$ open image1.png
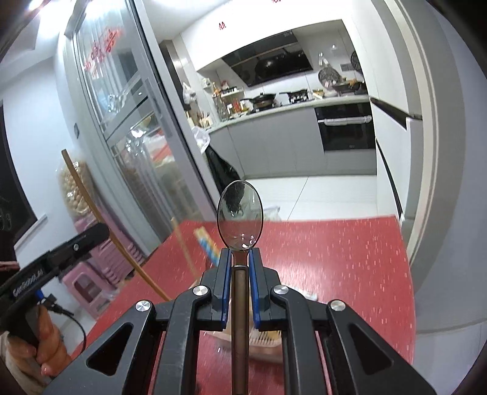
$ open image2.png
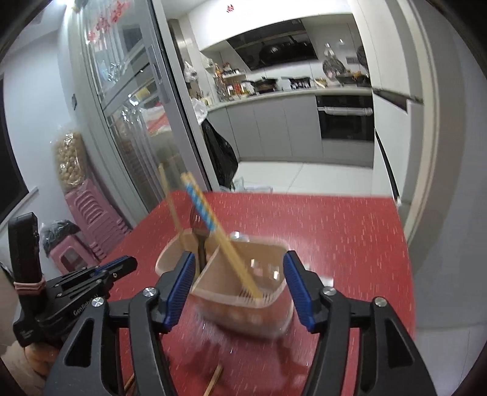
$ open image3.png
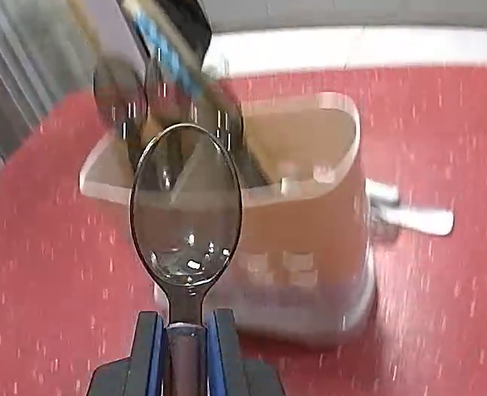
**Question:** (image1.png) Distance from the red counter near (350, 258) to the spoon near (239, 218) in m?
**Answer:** 0.336 meters

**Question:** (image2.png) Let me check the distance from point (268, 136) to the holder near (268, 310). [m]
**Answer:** 2.007 meters

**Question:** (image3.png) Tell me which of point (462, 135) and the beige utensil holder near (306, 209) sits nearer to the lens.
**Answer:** the beige utensil holder near (306, 209)

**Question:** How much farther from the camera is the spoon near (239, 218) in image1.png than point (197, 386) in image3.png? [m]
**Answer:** 0.023 meters

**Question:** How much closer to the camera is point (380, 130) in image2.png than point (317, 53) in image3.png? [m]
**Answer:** 1.149 meters

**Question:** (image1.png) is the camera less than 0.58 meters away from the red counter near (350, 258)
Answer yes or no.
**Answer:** yes

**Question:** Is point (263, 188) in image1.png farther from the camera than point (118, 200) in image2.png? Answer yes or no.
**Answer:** yes

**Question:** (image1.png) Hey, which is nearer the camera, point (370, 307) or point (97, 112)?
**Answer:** point (370, 307)

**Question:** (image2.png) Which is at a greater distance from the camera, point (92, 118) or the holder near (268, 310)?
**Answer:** point (92, 118)

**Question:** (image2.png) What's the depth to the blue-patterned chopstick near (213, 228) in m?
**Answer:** 0.218 meters

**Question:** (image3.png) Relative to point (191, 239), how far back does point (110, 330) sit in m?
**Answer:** 0.207 meters

